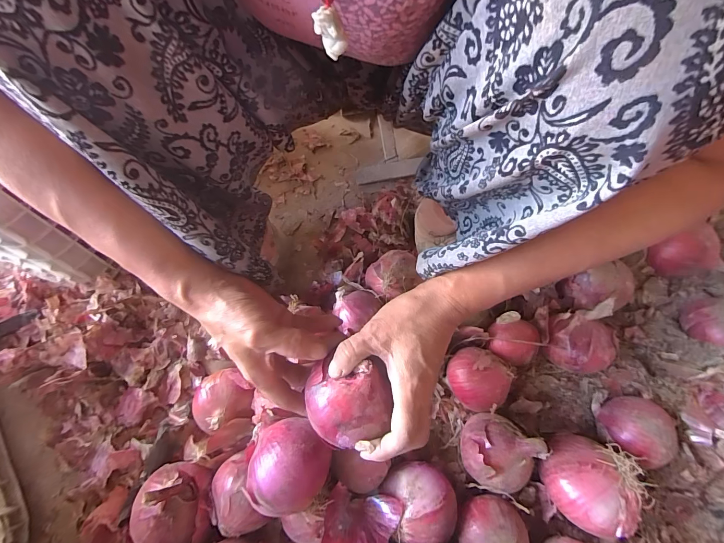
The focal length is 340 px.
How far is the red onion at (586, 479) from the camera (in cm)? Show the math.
Edges: (539, 467), (642, 506)
Actual span ≈ 11.9 cm
Span in pixels = √((642 - 539)² + (506 - 467)²) = 110 px
Distance from the camera = focal length × actual span / span in pixels = 340 × 11.9 / 110 = 36.8 cm
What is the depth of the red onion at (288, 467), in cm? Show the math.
Edges: (288, 417), (288, 515)
Actual span ≈ 10.1 cm
Span in pixels = 515 - 417 = 98 px
Distance from the camera = focal length × actual span / span in pixels = 340 × 10.1 / 98 = 35.0 cm
